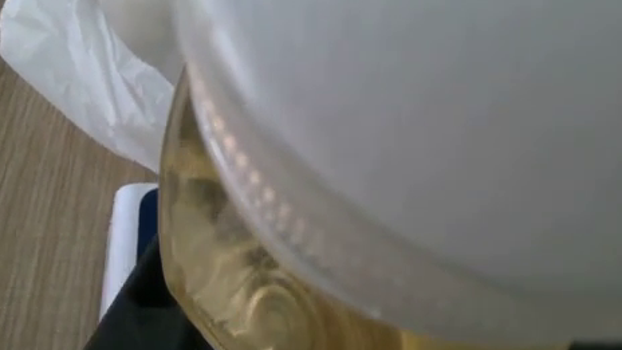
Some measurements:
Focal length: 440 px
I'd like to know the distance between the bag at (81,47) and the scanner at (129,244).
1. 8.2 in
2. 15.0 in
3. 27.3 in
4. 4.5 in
4. 4.5 in
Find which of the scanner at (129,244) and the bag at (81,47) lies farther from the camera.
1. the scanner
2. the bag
2. the bag
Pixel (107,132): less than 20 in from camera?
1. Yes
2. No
1. Yes
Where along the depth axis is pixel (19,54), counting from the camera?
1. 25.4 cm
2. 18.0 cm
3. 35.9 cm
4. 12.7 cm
1. 25.4 cm
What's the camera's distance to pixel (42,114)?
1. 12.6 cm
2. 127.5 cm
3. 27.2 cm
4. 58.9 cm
3. 27.2 cm
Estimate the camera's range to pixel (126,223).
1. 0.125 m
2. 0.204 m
2. 0.204 m
